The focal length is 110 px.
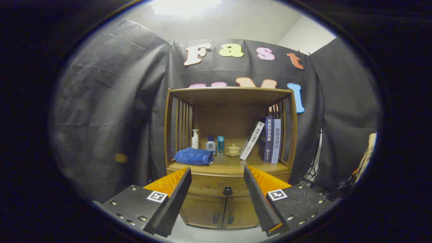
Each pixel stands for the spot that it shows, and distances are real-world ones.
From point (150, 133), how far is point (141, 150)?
17.2cm

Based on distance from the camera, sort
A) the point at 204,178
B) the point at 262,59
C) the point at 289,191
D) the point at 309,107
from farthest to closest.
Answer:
the point at 262,59
the point at 309,107
the point at 204,178
the point at 289,191

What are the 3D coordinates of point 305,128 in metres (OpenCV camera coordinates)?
(0.763, 0.017, 0.749)

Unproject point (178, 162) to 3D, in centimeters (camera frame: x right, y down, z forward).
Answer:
(-19.0, 19.7, 47.3)

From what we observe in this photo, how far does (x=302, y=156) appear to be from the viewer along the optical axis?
2.487 ft

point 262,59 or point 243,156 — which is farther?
point 262,59

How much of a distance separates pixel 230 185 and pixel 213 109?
1.873ft

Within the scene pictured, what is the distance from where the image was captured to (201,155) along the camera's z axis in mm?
482

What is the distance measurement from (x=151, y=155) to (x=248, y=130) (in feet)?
2.563

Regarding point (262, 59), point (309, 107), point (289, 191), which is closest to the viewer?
point (289, 191)

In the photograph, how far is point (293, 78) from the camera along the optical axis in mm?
812

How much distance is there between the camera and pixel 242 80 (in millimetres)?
840

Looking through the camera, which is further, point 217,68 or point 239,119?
point 217,68

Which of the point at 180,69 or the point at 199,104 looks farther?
the point at 180,69

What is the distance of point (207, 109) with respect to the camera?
0.777 meters

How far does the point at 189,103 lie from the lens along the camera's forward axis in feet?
2.172

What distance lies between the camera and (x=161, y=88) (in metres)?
0.804

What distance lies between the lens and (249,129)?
2.441 feet

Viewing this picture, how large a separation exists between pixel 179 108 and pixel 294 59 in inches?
56.29

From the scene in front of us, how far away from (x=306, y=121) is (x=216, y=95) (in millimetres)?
826

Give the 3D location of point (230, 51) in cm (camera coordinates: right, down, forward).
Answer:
(11.9, -89.3, 89.0)

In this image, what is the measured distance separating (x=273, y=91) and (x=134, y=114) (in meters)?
0.853

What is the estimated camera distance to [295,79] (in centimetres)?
81.2
